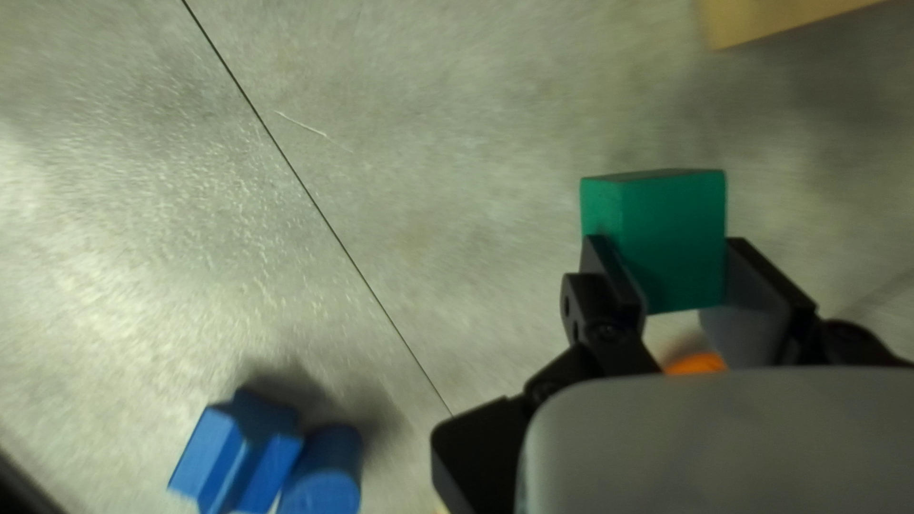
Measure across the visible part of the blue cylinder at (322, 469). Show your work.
Actual span ≈ 2.8 cm
Endpoints: (293, 468), (361, 471)
Apparent span = sqrt((361 - 293)^2 + (471 - 468)^2) = 68 px
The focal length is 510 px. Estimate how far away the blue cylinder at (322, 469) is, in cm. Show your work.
Distance = focal length * actual span / apparent span = 510 * 2.8 / 68 = 21.0 cm
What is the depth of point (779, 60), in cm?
23.3
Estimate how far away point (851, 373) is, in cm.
8.1
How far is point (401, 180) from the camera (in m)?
0.219
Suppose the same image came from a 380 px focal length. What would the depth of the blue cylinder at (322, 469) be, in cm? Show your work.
Distance = focal length * actual span / apparent span = 380 * 2.8 / 68 = 15.6 cm
